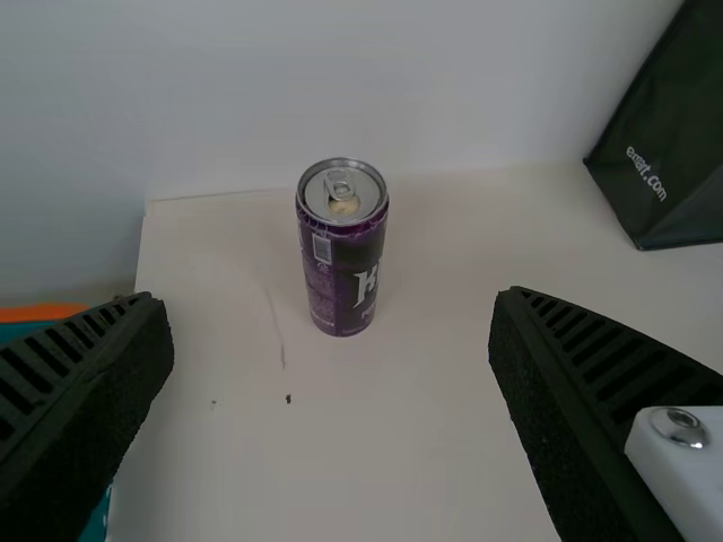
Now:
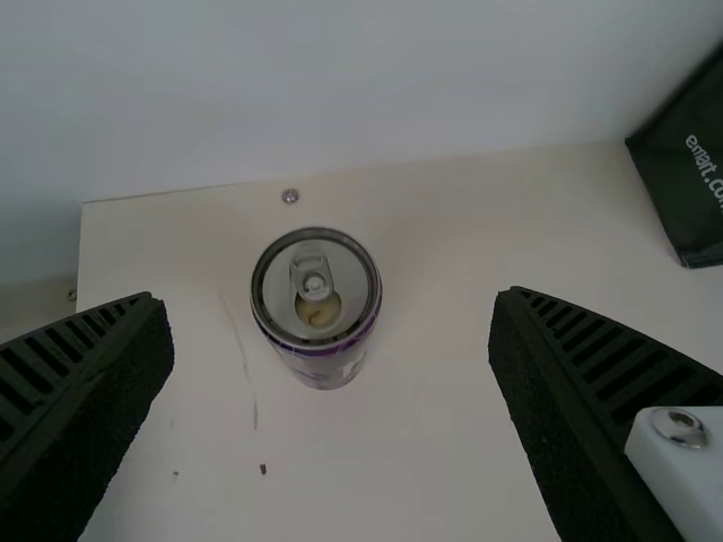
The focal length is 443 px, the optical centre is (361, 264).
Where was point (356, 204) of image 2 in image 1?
hidden
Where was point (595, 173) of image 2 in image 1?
[561, 184]
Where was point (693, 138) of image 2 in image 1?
[631, 149]
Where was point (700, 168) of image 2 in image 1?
[639, 170]
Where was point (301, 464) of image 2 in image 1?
[320, 397]
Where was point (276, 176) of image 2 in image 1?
hidden
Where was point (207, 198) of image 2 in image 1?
[247, 199]
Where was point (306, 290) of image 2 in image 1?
[334, 194]
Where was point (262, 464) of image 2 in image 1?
[288, 395]
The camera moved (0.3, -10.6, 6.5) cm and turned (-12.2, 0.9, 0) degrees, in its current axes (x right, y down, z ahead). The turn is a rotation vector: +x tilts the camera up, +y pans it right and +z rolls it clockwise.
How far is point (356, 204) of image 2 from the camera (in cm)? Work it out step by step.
Same point in image 1: hidden, so can't triangulate
Depth by eye ~ 36.6 cm
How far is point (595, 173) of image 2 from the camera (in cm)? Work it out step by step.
Same point in image 1: (561, 184)
Lens distortion: small
With the camera's turn undone = (561, 184) rotated by (12.2, -0.9, 0) degrees = (565, 82)
Disparity in y = 82 - 173 = -91 px
Pixels from centre = 82 - 264 = -182 px
Depth = (focal length * move down - pixels from centre * move ahead) / disparity = (443 * (-10.6) - (-182) * 6.5) / (-91) = (-4695.8 - (-1183)) / (-91) = -3512.8 / (-91) = 38.6 cm
